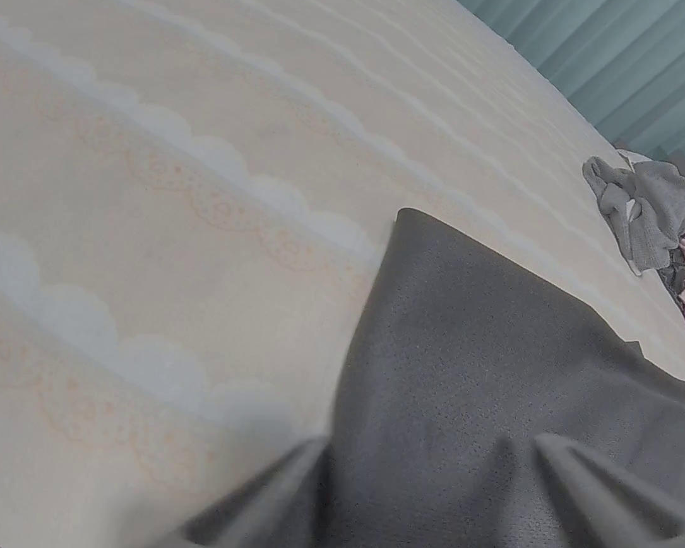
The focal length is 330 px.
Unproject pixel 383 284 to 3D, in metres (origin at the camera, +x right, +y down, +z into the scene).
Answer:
(0.015, 0.004, 0.124)

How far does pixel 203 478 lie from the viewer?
0.075m

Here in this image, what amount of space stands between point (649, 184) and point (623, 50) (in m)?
1.230

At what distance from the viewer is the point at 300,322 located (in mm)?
108

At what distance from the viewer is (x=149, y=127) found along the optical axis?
12.1 cm

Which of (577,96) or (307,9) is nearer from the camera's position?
(307,9)

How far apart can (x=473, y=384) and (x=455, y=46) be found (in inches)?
19.34

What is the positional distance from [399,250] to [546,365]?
8.8 centimetres

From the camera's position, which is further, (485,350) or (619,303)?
(619,303)

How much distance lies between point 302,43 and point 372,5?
0.692 ft

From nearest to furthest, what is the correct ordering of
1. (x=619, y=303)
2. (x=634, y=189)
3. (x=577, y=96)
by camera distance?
(x=619, y=303), (x=634, y=189), (x=577, y=96)

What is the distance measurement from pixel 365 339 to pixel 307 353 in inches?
0.79

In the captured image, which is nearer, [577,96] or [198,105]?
[198,105]

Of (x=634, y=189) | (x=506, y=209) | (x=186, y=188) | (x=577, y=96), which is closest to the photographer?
(x=186, y=188)

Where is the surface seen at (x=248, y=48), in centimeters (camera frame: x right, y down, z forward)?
(-6.2, -12.9, 17.4)

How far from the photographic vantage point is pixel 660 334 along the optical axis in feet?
0.839

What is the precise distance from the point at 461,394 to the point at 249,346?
0.074 metres

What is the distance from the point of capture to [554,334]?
137 millimetres

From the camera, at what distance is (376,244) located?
0.139 m

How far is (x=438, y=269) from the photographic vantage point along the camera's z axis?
132mm

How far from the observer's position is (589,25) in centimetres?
87.6

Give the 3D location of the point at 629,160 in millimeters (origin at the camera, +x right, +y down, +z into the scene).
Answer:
(1053, -457, 886)

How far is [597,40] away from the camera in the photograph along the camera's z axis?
0.902 m
